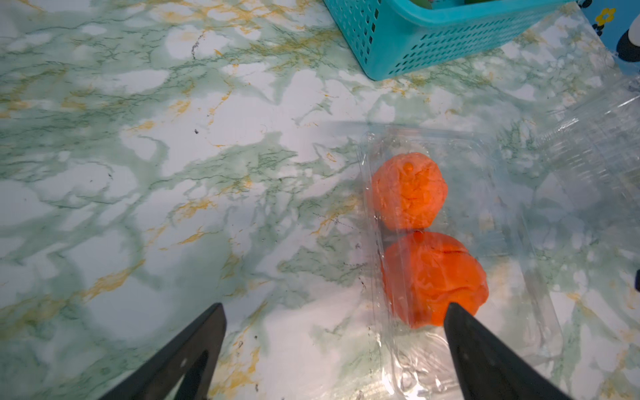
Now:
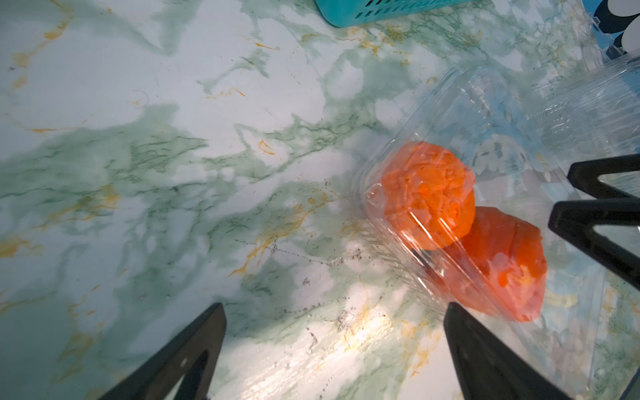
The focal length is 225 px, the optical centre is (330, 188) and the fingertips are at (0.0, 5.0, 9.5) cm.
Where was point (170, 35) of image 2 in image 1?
[278, 94]
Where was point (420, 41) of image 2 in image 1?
[438, 84]
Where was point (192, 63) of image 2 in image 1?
[289, 108]
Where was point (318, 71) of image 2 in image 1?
[363, 109]
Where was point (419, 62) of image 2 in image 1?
[438, 99]
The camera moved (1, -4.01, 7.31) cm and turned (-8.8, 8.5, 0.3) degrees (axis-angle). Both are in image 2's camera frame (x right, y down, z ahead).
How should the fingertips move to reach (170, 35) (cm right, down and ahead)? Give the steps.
Match in image 1: (278, 94)
Lens distortion: small
Corrected for the turn = (278, 94) rotated by (8.8, -8.5, -0.3) degrees = (234, 44)
Shift in x = 234 - 170 = 64 px
Pixels from centre = 234 - 330 = -96 px
Depth = (focal length * move right - pixels from centre * move ahead) / shift = (225 * 1 - (-96) * 7.31) / 64 = (225 - (-701.76)) / 64 = 926.76 / 64 = 14.5 cm
Right of the camera: about -10.4 cm
Down from the camera: about -9.2 cm
From the fingertips = (right, down, depth) - fingertips = (-10.4, -9.2, 14.5) - (0.0, 5.0, 9.5) = (-10.4, -14.2, 5.0) cm
Would closing now pinch that exact spot? no
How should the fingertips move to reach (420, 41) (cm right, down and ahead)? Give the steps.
Match in image 1: (438, 84)
Lens distortion: small
Corrected for the turn = (438, 84) rotated by (8.8, -8.5, -0.3) degrees = (406, 46)
Shift in x = 406 - 420 = -14 px
Pixels from centre = 406 - 330 = 76 px
Depth = (focal length * move right - pixels from centre * move ahead) / shift = (225 * 1 - 76 * 7.31) / (-14) = (225 - 555.56) / (-14) = -330.56 / (-14) = 23.6 cm
Right of the camera: about 9.4 cm
Down from the camera: about -14.4 cm
From the fingertips = (right, down, depth) - fingertips = (9.4, -14.4, 23.6) - (0.0, 5.0, 9.5) = (9.4, -19.4, 14.1) cm
Would closing now pinch that exact spot? no
